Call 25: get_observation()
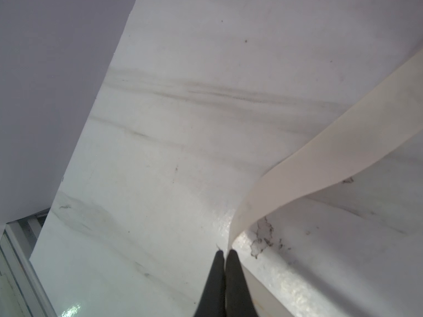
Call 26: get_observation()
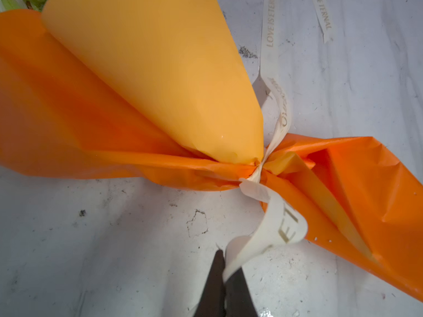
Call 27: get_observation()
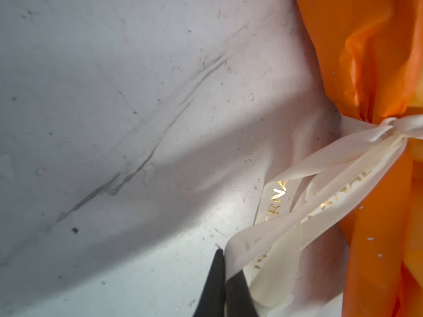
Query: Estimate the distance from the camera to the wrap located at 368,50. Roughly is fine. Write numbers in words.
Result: Ten centimetres.
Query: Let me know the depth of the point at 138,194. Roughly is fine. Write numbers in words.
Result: Ten centimetres.
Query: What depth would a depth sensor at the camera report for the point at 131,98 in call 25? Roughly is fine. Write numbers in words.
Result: Fifteen centimetres.
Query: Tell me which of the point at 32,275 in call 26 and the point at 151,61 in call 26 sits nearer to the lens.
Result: The point at 151,61 in call 26.
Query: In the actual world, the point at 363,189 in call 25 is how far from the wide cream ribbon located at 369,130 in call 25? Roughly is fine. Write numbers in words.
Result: Three centimetres.
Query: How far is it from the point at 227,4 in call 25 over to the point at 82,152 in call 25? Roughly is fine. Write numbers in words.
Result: Seventeen centimetres.
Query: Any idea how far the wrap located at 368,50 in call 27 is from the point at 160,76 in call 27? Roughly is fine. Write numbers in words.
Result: Twelve centimetres.
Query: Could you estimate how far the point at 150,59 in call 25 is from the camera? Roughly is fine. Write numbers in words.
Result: Fourteen centimetres.
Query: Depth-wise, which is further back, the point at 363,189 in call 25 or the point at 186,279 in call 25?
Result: The point at 186,279 in call 25.
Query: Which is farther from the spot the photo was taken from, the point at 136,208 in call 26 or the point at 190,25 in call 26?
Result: The point at 136,208 in call 26.
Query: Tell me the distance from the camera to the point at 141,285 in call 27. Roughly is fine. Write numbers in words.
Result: Eleven centimetres.
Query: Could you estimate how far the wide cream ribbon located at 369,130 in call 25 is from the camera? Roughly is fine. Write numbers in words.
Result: Eight centimetres.
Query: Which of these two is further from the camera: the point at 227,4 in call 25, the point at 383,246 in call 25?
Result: The point at 227,4 in call 25.
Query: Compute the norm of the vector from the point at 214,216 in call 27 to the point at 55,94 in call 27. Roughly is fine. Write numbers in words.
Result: Ten centimetres.
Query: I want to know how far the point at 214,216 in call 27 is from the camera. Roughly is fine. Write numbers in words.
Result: Twelve centimetres.
